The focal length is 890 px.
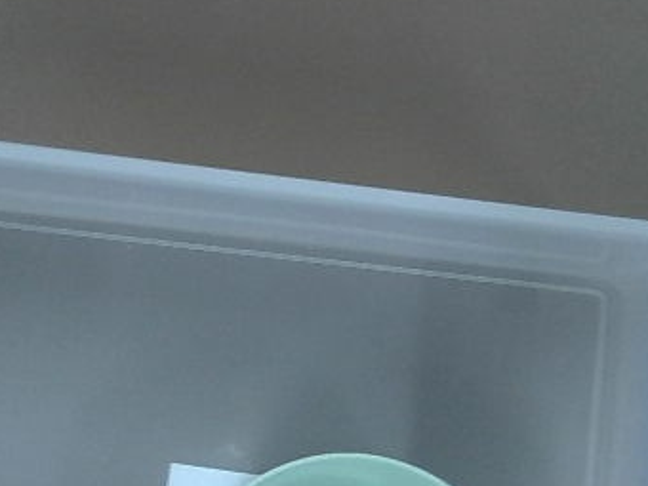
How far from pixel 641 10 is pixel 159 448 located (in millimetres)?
259

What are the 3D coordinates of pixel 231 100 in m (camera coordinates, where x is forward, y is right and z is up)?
(0.343, -0.036, 0.055)

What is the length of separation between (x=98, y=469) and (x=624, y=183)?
0.772 feet

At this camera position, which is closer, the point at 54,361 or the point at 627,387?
the point at 54,361

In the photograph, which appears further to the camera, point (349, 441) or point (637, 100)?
point (637, 100)

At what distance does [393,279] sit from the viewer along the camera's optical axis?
34.8 cm

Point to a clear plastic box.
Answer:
[225, 187]

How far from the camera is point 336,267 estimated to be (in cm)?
34.4

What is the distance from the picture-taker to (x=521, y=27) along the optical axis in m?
0.363

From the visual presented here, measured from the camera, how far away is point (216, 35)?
1.127 feet

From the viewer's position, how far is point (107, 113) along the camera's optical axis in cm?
33.5

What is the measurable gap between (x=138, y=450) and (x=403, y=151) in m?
0.154

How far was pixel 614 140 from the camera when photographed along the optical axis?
0.366m

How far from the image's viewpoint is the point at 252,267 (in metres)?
0.340

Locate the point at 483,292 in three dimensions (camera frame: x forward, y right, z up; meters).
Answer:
(0.353, 0.062, -0.020)

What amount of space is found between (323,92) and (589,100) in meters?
0.108

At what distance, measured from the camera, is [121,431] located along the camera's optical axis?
0.328 meters

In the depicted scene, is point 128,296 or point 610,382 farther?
point 610,382
